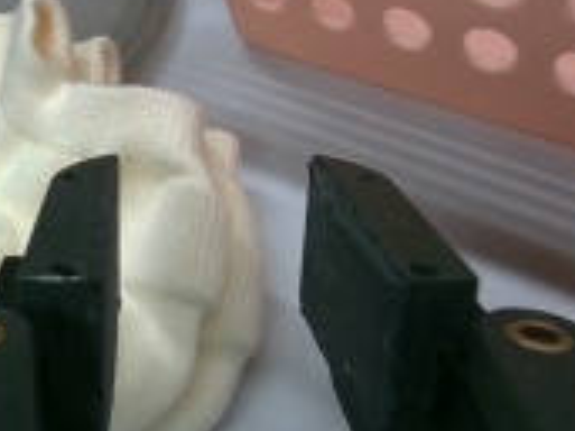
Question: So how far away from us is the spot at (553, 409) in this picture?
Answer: 6.3 centimetres

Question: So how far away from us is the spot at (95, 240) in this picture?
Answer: 7.6 centimetres

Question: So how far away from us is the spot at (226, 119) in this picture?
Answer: 16.0 centimetres

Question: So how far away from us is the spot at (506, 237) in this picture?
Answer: 13.9 centimetres

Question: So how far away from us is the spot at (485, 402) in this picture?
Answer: 6.8 centimetres

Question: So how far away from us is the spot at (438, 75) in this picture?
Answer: 14.4 centimetres

